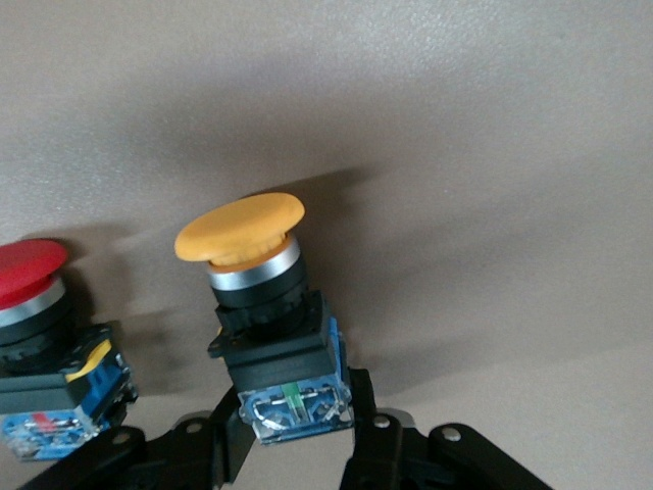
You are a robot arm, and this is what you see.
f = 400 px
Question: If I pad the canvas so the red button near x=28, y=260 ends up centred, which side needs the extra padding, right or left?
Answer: left

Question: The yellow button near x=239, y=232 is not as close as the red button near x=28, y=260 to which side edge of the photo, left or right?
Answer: left

